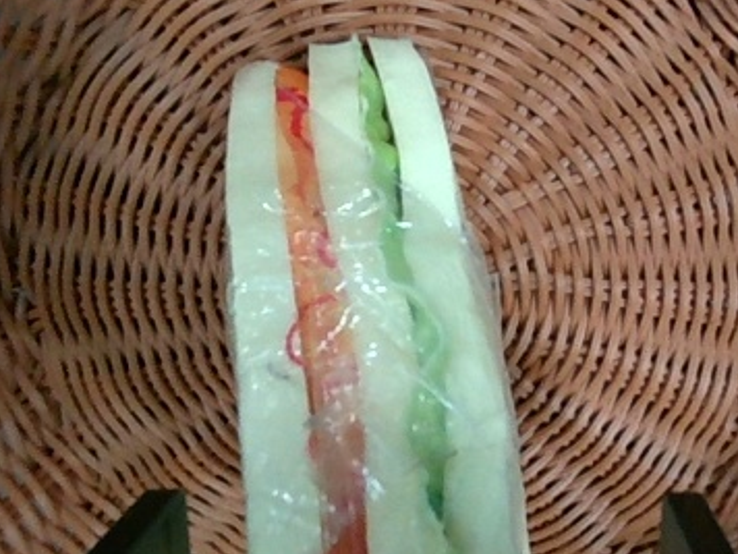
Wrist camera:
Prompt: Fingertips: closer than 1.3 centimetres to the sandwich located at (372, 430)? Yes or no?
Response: No.

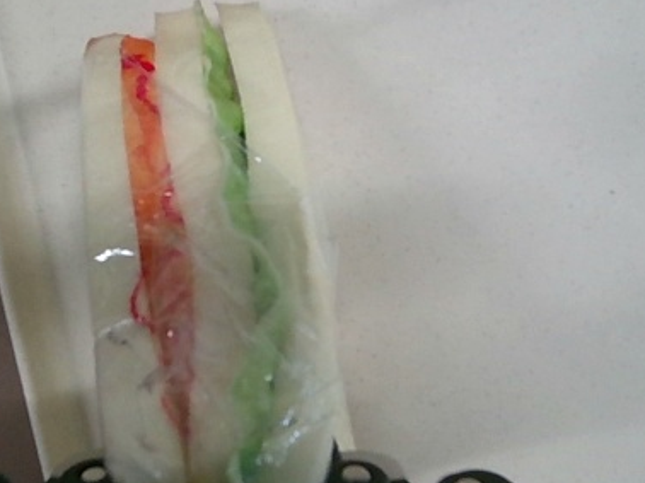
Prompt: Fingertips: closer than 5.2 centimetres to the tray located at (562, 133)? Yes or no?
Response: No.

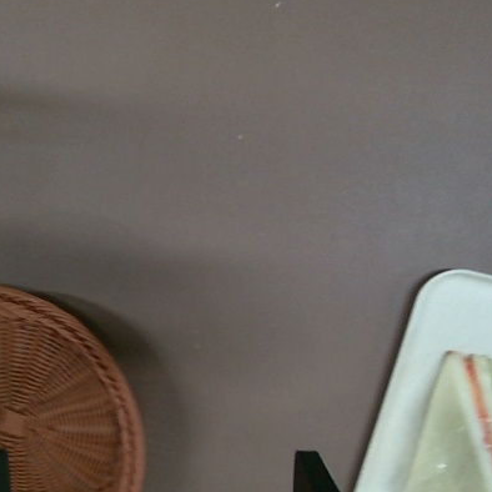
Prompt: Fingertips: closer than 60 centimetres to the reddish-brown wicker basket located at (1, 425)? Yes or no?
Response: Yes.

